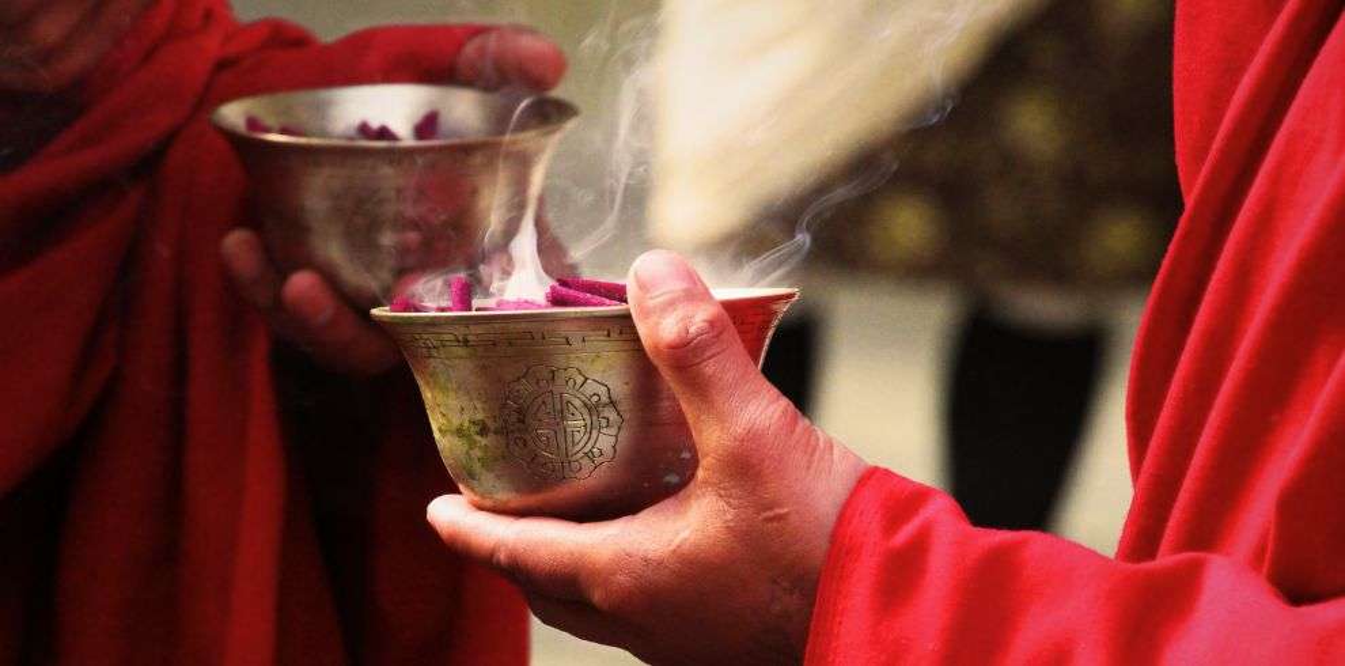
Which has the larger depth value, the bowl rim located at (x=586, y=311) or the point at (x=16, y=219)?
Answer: point at (x=16, y=219)
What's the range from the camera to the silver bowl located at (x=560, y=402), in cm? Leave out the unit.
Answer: 54.9
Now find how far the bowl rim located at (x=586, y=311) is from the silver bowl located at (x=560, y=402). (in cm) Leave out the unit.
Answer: 3.0
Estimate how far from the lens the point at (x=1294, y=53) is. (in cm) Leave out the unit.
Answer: 53.0
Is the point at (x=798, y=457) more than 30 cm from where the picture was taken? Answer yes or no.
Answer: Yes
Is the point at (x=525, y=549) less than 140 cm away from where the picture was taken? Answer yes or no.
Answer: Yes
